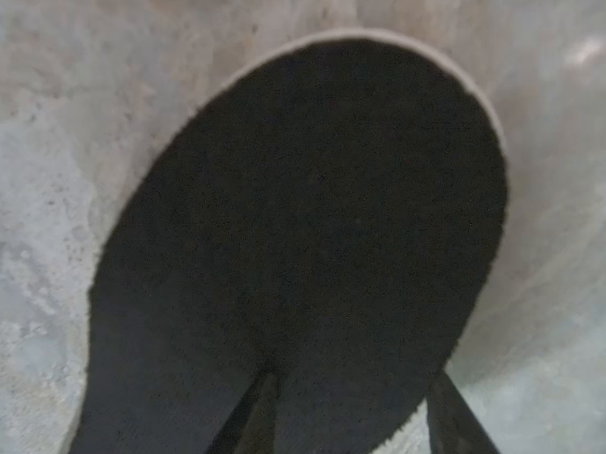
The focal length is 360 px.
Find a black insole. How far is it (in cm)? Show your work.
Location: (300, 248)
Edge pixels: (106, 243), (473, 303)
Apparent size = sqrt((473 - 106)**2 + (303 - 243)**2) = 372 px
Actual size ~ 8.3 cm
Distance = focal length * actual size / apparent size = 360 * 8.3 / 372 = 8.0 cm
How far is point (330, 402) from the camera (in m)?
0.095
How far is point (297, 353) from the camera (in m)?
0.088
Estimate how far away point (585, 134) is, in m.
0.063
